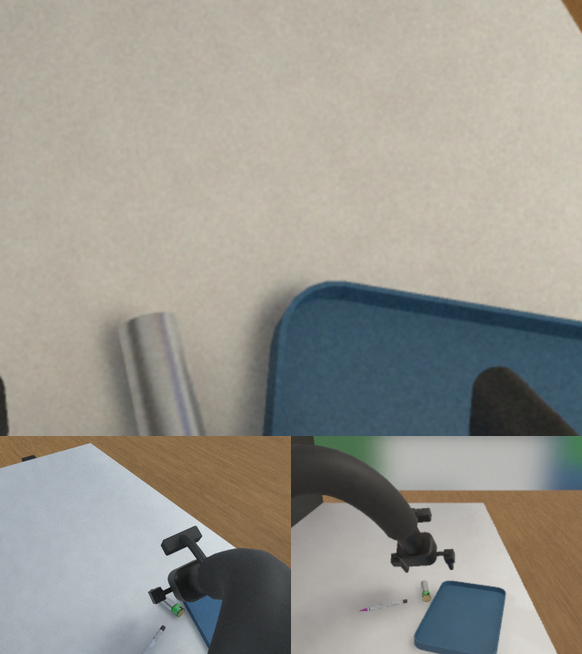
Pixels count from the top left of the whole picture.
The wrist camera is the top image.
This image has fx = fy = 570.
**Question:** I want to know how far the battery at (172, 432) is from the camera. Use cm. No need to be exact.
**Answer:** About 17 centimetres.

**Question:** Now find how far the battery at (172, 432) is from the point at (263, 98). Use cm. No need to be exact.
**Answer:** About 16 centimetres.

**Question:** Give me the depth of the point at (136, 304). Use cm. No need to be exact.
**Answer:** About 21 centimetres.

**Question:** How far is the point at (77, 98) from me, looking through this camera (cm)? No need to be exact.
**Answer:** About 25 centimetres.

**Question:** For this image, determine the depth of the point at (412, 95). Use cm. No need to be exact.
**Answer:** About 30 centimetres.

